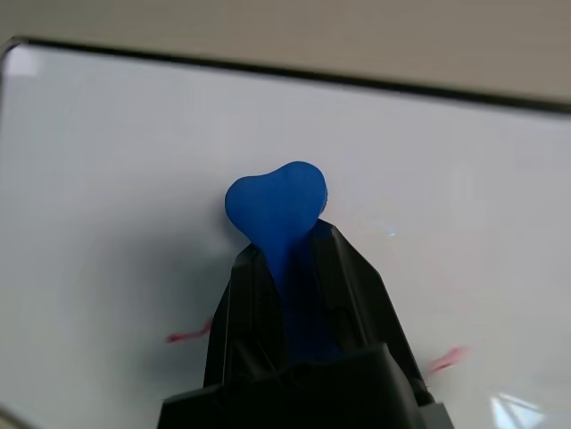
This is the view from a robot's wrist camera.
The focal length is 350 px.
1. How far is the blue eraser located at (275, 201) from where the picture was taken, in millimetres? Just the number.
122
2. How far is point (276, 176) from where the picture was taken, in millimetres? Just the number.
124
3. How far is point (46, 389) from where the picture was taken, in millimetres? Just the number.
184
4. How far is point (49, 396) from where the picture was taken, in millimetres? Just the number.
184
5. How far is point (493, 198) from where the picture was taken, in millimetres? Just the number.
145
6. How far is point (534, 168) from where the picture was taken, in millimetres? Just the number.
143
